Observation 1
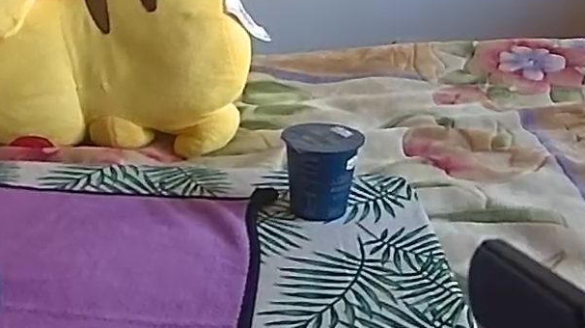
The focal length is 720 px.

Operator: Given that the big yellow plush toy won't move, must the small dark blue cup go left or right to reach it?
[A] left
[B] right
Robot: [A]
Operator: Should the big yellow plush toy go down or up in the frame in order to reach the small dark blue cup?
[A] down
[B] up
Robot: [A]
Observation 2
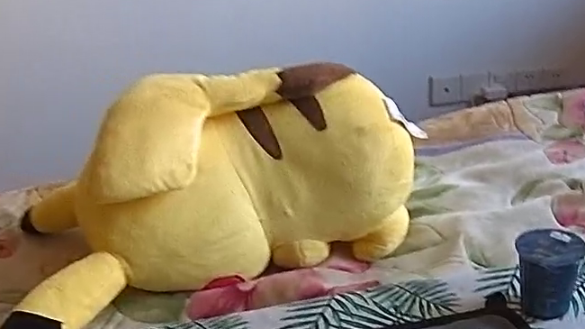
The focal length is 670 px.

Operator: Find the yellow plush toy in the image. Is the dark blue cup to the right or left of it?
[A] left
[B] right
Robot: [B]
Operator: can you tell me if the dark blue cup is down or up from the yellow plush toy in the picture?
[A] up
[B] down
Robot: [B]
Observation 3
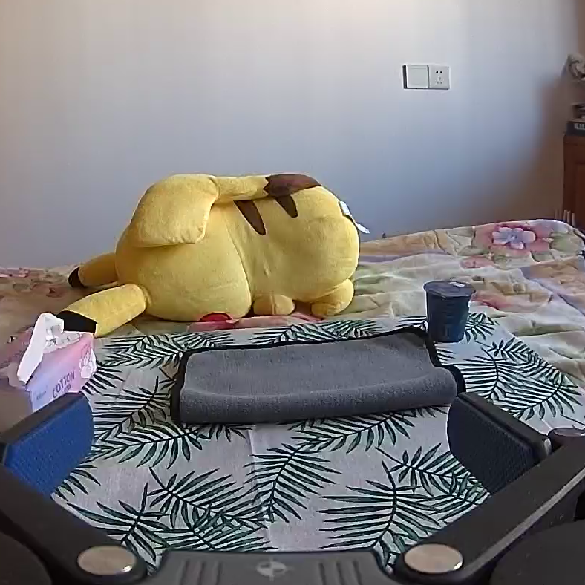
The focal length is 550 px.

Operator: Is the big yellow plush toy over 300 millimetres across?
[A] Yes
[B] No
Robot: [B]
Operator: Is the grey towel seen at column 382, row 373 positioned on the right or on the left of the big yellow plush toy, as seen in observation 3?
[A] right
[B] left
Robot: [A]
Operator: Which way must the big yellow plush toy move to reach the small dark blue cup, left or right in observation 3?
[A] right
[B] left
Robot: [A]
